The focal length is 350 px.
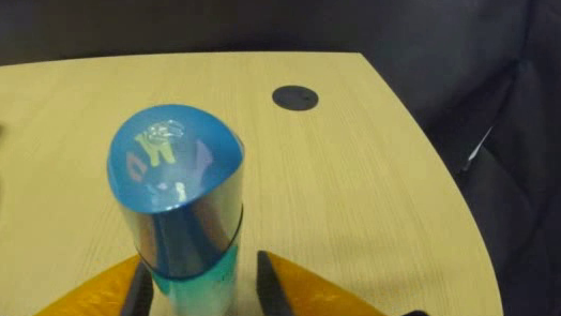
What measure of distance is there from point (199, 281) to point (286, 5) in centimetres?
54.1

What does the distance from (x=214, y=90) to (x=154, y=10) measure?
0.741 ft

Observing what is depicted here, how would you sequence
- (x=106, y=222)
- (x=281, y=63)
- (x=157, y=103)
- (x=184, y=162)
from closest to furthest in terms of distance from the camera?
1. (x=184, y=162)
2. (x=106, y=222)
3. (x=157, y=103)
4. (x=281, y=63)

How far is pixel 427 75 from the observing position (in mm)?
670

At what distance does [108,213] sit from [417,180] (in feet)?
0.966

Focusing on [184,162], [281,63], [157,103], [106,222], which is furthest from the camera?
[281,63]

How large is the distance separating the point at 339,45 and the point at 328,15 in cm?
6.9

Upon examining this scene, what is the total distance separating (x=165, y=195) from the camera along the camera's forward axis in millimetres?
82

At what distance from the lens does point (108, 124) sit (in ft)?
1.244

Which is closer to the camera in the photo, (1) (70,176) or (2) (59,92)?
(1) (70,176)

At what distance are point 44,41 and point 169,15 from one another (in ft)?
0.851

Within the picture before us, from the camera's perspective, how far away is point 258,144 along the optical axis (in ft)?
1.211

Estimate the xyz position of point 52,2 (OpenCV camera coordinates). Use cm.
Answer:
(-38.9, -31.5, 47.0)

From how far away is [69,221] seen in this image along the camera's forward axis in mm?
265

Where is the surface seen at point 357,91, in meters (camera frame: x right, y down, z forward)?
(0.107, -0.100, 0.466)

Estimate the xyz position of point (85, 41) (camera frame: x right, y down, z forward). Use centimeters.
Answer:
(-34.8, -24.4, 53.8)

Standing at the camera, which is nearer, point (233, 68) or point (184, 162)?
point (184, 162)

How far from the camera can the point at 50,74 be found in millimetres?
480

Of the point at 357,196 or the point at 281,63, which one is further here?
the point at 281,63

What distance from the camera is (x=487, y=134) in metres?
0.801

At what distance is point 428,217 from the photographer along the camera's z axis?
0.300m

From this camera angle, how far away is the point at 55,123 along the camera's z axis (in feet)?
1.228

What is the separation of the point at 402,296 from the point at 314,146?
0.647 feet
